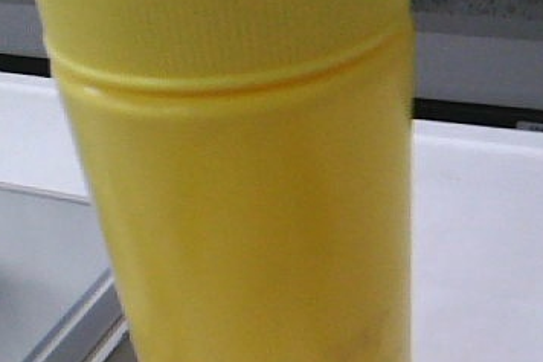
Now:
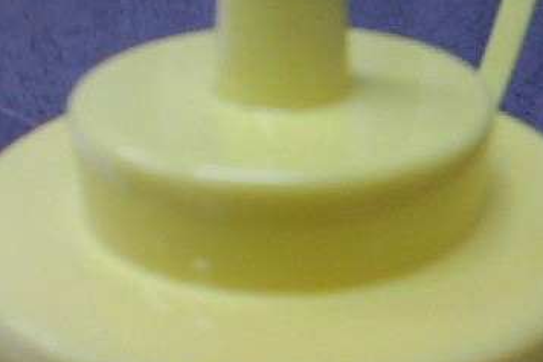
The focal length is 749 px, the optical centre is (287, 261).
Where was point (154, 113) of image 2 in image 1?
out of view
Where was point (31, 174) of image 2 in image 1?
out of view
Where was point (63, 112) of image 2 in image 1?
out of view
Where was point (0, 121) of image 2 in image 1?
out of view
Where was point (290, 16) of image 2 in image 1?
out of view
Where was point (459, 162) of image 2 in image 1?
out of view
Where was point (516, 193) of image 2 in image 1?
out of view
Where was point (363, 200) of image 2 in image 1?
out of view
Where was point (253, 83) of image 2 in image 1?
out of view
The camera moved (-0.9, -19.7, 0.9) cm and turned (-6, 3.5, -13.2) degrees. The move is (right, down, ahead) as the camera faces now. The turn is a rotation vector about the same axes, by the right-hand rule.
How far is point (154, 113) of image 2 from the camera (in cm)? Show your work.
Same point in image 1: out of view, so can't triangulate
Depth by eye ≈ 6.4 cm
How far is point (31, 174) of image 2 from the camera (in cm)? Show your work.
Same point in image 1: out of view, so can't triangulate
Depth by eye ≈ 7.4 cm
